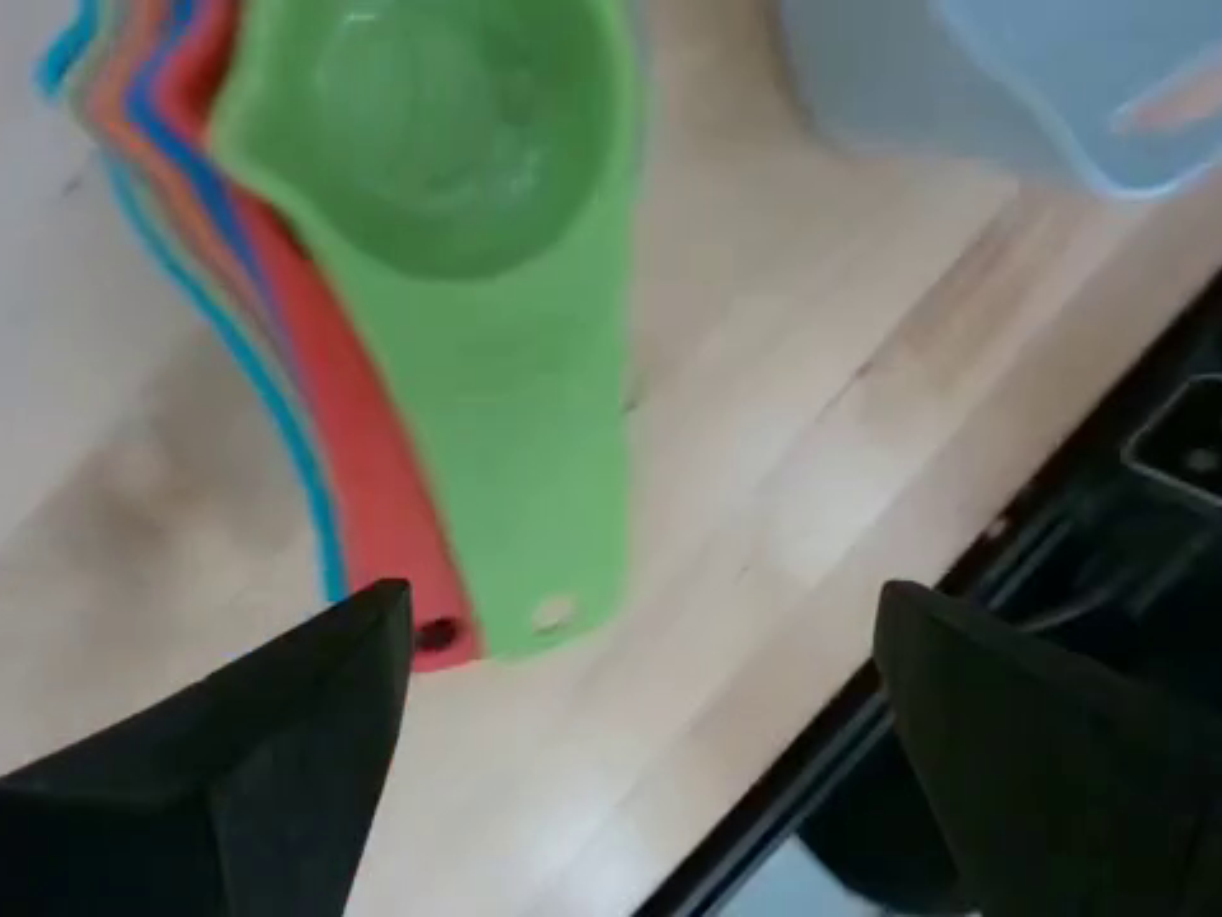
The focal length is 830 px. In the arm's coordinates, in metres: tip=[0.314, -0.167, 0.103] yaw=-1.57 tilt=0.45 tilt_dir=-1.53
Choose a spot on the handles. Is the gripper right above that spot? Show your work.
Handles: pixel (518, 599)
Spot straight below the gripper: (525, 512)
Error right in the picture: about 0.000 m
Error up in the picture: about -0.020 m
Picture right, in the arm's axes = (cos(yaw), sin(yaw)) = (cos(-1.57), sin(-1.57)) = (0.001, -1.000)
Picture up, in the arm's axes = (-sin(yaw), cos(yaw)) = (1.000, 0.001)
Move = error right * picture right + error up * picture up = 0.000 * (0.001, -1.000) + (-0.020) * (1.000, 0.001) = (-0.020, 0.000) m
Target = tip + move = (0.314, -0.167) + (-0.020, 0.000) = (0.294, -0.167) m
Length of the move = sqrt((-0.020)^2 + 0.000^2) = 0.02000 m
Lined up (within 0.02 m)? 0.02000 >= 0.02, so no
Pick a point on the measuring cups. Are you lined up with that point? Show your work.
Measuring cups: pixel (431, 154)
Spot straight below the gripper: (525, 512)
Error right in the picture: about -0.013 m
Error up in the picture: about 0.058 m
Picture right, in the arm's axes = (cos(yaw), sin(yaw)) = (cos(-1.57), sin(-1.57)) = (0.001, -1.000)
Picture up, in the arm's axes = (-sin(yaw), cos(yaw)) = (1.000, 0.001)
Move = error right * picture right + error up * picture up = -0.013 * (0.001, -1.000) + 0.058 * (1.000, 0.001) = (0.058, 0.013) m
Target = tip + move = (0.314, -0.167) + (0.058, 0.013) = (0.372, -0.154) m
Length of the move = sqrt(0.058^2 + 0.013^2) = 0.059 m
Lined up (within 0.02 m)? 0.059 >= 0.02, so no
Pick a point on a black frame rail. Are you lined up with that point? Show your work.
Black frame rail: pixel (1078, 467)
Spot straight below the gripper: (525, 512)
Error right in the picture: about 0.233 m
Error up in the picture: about -0.043 m, after correcting for the viewing angle (in raw pixels, the point is above the landing spot)
Picture right, in the arm's axes = (cos(yaw), sin(yaw)) = (cos(-1.57), sin(-1.57)) = (0.001, -1.000)
Picture up, in the arm's axes = (-sin(yaw), cos(yaw)) = (1.000, 0.001)
Move = error right * picture right + error up * picture up = 0.233 * (0.001, -1.000) + (-0.043) * (1.000, 0.001) = (-0.043, -0.233) m
Target = tip + move = (0.314, -0.167) + (-0.043, -0.233) = (0.271, -0.400) m
Length of the move = sqrt((-0.043)^2 + (-0.233)^2) = 0.237 m
Lined up (within 0.02 m)? 0.237 >= 0.02, so no
